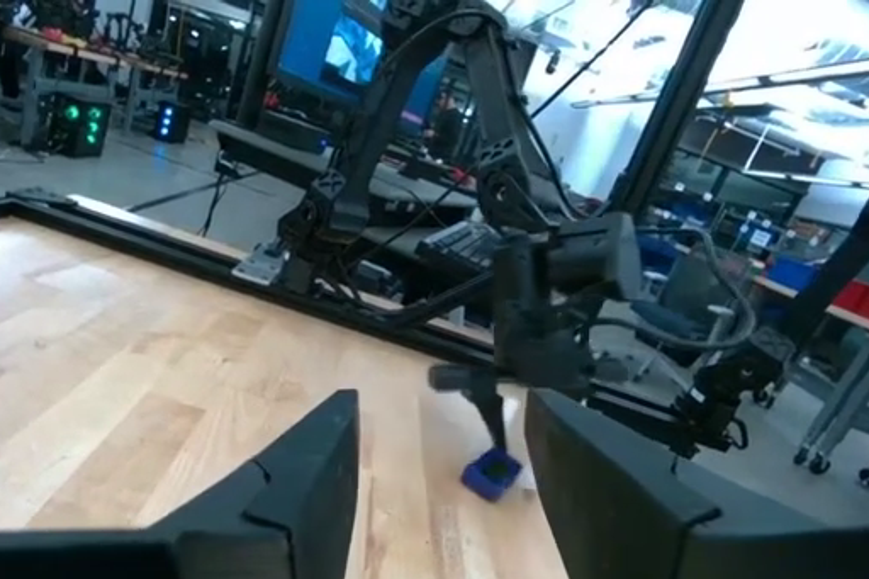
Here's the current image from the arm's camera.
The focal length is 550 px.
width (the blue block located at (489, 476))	4 cm
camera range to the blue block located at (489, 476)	47 cm
